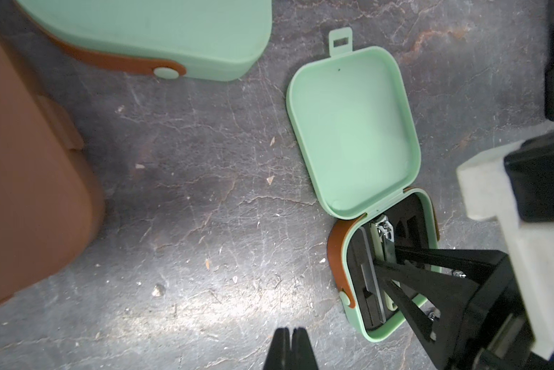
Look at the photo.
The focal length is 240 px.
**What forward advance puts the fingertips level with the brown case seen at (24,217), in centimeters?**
The gripper's remaining advance to be level with the brown case seen at (24,217) is 1.8 centimeters.

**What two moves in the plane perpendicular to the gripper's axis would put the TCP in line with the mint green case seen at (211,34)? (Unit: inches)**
The sideways and vertical offset from the gripper's axis to the mint green case seen at (211,34) is 1.5 inches to the left and 4.2 inches up.

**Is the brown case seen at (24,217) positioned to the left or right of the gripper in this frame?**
In the photo, the brown case seen at (24,217) is found to the left of the gripper.

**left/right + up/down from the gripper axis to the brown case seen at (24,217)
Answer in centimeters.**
The in-plane displacement from the gripper axis to the brown case seen at (24,217) amounts to 10.2 centimeters to the left and 4.4 centimeters up.

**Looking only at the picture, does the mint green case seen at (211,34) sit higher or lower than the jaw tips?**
The mint green case seen at (211,34) is higher in the picture.

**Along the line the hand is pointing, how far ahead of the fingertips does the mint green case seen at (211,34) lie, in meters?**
The approach-axis offset between the TCP and the mint green case seen at (211,34) is 0.075 meters.

